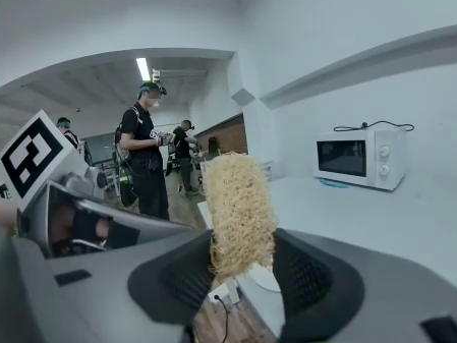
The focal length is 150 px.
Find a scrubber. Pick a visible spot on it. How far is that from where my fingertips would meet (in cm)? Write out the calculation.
Where the fingertips would meet: pixel (232, 227), depth ≈ 10.7 cm
Scrubber: pixel (237, 211), depth ≈ 10.2 cm
Forward = object depth - fingertip depth = 10.2 - 10.7 = -0.5 cm
Right of the fingertips ≈ 0.4 cm
Down from the fingertips ≈ -1.4 cm
Total distance = √(forward² + right² + down²) = √((-0.5)² + 0.4² + (-1.4)²) = 1.5 cm
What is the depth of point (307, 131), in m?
1.364
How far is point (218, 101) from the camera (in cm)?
308.3
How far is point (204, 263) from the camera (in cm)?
8.8
